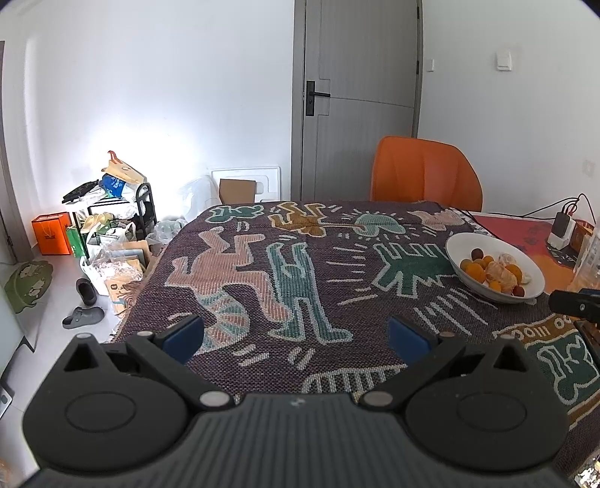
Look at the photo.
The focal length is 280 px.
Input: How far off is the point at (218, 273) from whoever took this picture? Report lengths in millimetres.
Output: Its depth is about 414 millimetres.
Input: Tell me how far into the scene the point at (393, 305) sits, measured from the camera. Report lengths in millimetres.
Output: Roughly 365 millimetres.
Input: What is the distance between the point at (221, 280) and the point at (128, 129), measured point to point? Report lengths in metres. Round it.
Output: Around 1.80 metres.
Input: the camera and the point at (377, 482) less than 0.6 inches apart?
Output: No
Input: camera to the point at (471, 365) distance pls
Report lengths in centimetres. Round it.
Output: Approximately 8 centimetres.
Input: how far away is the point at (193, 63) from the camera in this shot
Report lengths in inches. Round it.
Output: I'd estimate 55 inches.
